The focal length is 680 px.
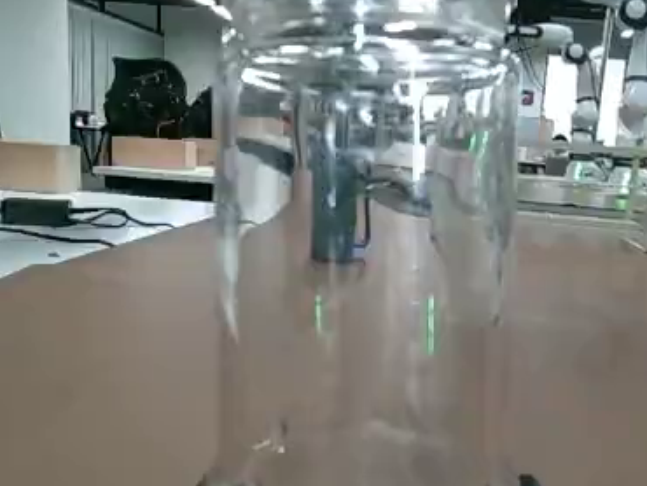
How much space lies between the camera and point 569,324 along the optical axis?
556 millimetres

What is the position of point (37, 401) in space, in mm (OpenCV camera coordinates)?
(-142, 80, 355)

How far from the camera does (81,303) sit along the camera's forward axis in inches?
21.67

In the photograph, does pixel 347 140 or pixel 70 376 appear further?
pixel 70 376

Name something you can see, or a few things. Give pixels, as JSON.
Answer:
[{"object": "clear bottle", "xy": [366, 306]}]

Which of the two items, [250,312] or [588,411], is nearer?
[250,312]

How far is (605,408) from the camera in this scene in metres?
0.369

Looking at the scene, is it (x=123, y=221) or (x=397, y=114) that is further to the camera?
(x=123, y=221)

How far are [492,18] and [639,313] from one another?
58.6cm

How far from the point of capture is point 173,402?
1.179 ft

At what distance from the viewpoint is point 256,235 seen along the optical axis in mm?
99

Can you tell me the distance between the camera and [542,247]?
3.300 feet

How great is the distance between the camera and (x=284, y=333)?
0.099 meters

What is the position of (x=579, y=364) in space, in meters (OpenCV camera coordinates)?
(0.177, 0.084, 0.448)

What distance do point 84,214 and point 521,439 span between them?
0.890m

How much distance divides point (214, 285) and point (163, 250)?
18.5 centimetres

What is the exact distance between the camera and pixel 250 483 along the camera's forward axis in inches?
4.09
